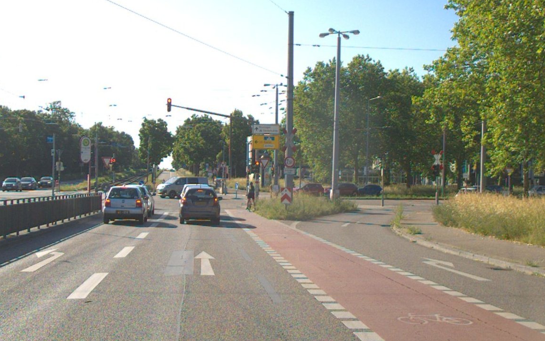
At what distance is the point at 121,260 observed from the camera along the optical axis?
613 inches

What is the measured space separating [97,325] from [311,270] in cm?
699

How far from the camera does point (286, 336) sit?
26.5ft

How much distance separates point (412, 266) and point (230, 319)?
313 inches

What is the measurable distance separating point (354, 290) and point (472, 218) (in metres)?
16.5

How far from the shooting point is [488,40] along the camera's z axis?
3407 cm

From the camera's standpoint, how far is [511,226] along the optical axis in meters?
23.2

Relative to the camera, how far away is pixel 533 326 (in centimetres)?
920

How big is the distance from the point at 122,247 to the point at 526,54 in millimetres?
23422

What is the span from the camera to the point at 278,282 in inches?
501

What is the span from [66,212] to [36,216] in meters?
5.40

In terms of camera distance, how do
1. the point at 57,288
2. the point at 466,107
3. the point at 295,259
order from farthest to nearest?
the point at 466,107 → the point at 295,259 → the point at 57,288

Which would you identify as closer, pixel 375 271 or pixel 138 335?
pixel 138 335

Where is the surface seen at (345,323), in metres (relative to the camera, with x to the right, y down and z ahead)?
(0.84, 1.69, 8.89)

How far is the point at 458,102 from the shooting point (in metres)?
46.8

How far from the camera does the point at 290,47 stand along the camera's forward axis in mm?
40909

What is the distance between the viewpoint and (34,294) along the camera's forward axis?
1059 cm

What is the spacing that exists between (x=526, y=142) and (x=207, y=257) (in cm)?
3181

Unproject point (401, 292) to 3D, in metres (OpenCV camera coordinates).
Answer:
(1.96, 1.79, 11.84)

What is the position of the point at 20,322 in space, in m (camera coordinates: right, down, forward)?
(-2.87, 1.65, 8.52)

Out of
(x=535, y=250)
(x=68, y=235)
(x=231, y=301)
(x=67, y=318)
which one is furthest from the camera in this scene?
(x=68, y=235)

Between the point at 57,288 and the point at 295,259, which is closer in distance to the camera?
the point at 57,288

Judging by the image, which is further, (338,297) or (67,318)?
(338,297)
